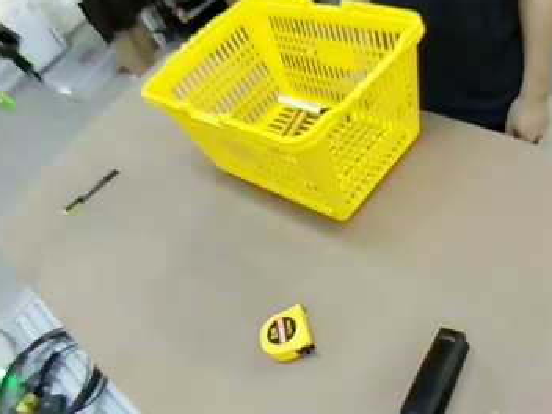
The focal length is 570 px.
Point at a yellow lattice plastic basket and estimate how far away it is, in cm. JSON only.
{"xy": [294, 91], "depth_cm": 94.7}
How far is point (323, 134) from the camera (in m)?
0.604
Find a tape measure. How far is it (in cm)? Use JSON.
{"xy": [287, 339], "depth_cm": 65.9}
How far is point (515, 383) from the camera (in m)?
0.560
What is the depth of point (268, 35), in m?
0.879
